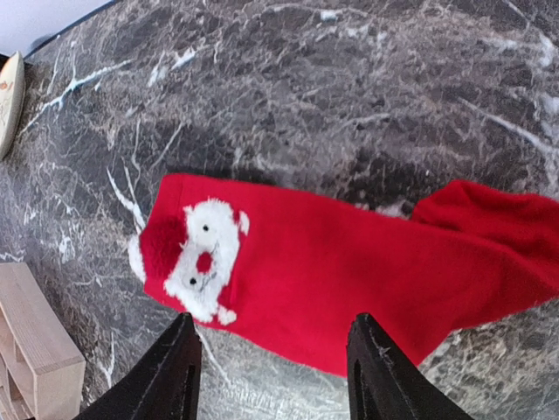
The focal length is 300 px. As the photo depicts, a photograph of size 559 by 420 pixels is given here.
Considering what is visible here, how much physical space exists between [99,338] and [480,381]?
0.26 meters

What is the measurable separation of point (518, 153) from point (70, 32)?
1.419ft

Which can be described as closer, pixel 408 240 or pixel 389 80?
pixel 408 240

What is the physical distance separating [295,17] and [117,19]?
0.620 ft

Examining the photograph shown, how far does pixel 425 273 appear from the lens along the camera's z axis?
90mm

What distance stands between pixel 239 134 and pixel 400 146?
8.1 centimetres

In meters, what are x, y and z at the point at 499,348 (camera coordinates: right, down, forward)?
(0.101, 0.061, 0.096)

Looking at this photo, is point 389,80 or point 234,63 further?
point 234,63

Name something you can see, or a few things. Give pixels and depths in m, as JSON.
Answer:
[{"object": "bright red fabric sock", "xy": [349, 262], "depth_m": 0.111}]

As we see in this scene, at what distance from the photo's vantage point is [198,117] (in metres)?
0.17

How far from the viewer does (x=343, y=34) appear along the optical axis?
0.433 ft

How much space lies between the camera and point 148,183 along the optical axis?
0.18 m

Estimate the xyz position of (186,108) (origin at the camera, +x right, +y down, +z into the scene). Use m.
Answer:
(-0.051, -0.062, 0.170)

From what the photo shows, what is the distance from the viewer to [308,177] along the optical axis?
0.14 m

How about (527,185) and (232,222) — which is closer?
(527,185)

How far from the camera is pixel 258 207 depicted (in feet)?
0.46

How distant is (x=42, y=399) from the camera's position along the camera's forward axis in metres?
0.18

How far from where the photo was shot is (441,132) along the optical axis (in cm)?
11.3
